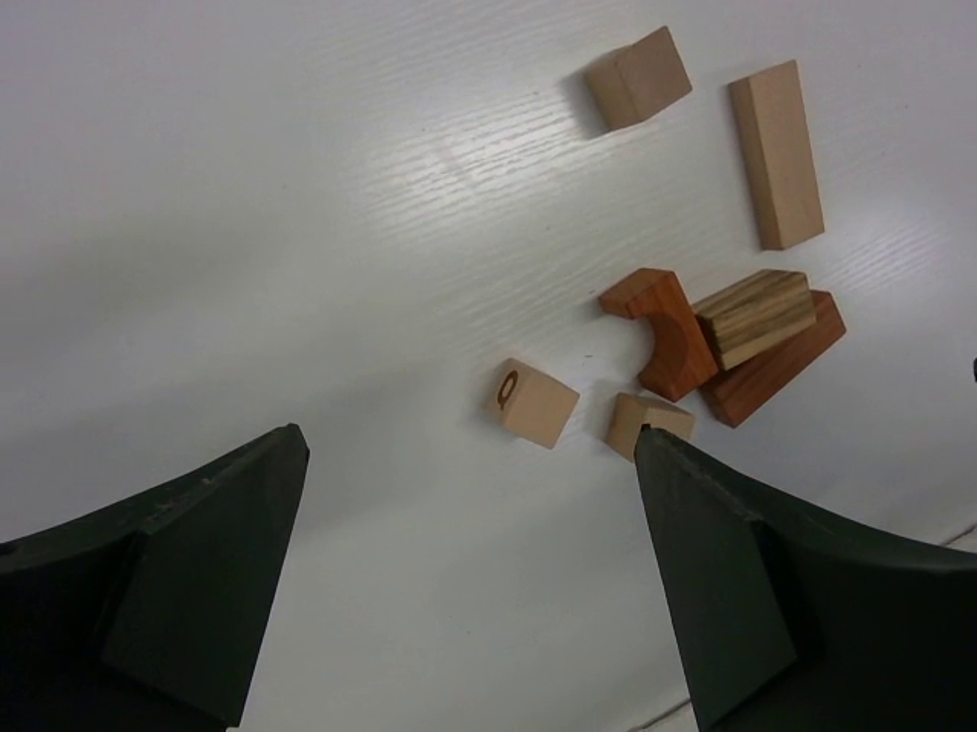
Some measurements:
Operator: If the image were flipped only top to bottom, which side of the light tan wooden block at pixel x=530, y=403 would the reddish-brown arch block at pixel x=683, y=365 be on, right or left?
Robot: right
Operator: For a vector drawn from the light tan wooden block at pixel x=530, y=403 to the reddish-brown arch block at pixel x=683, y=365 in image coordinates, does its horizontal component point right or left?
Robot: right
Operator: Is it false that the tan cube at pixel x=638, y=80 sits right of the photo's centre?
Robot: no
